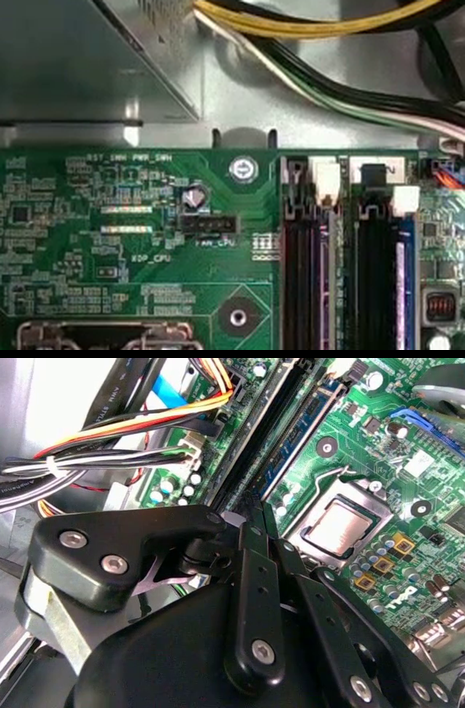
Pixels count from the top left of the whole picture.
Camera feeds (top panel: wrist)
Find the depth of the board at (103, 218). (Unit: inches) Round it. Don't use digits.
Seven inches.
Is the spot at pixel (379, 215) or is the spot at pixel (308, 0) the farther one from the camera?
The spot at pixel (308, 0).
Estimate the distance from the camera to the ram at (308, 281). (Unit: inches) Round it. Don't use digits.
Seven inches.
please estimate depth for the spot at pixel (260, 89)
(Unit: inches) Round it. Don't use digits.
Eight inches.
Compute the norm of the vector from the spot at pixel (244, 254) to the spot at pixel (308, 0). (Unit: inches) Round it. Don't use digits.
Three inches.
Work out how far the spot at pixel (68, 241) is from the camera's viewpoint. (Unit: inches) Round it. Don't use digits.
Eight inches.
